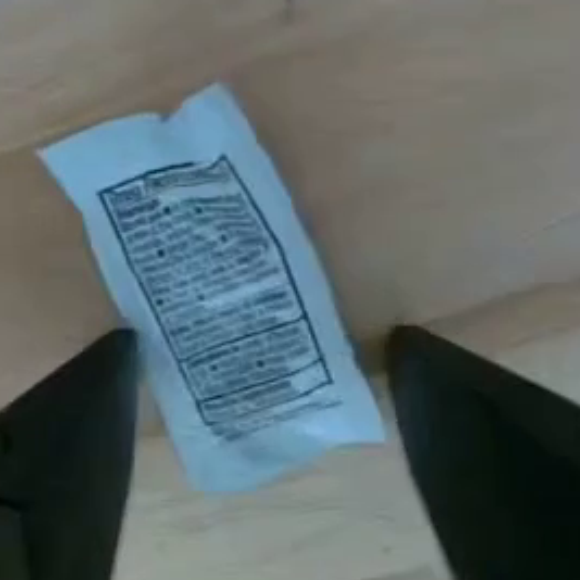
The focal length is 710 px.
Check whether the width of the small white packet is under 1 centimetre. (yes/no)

No

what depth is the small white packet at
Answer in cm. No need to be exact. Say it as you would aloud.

Ten centimetres

